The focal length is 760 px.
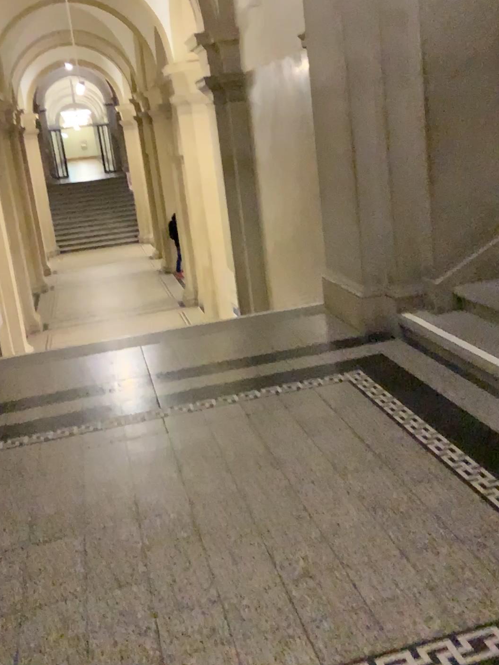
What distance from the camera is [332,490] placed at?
2.97 m

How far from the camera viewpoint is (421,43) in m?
4.24

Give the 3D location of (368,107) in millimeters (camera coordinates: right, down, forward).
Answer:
(713, -1351, 4443)

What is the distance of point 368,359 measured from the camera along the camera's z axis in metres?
4.48

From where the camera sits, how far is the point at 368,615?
87.6 inches

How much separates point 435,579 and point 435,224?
261 centimetres

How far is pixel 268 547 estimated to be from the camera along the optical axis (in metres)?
2.63

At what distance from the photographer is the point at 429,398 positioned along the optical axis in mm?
3772

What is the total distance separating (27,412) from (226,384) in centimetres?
111

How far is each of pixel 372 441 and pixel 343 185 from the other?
204 centimetres

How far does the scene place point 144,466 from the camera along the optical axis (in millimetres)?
3399

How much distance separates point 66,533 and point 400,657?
4.50 feet

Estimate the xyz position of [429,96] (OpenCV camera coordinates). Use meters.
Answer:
(1.04, -1.37, 4.29)

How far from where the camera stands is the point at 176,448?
3555 millimetres

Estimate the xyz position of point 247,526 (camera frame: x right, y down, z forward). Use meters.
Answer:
(-0.01, 0.70, 2.78)

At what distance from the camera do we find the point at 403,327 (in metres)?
4.51

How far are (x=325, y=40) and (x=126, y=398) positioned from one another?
8.26 ft
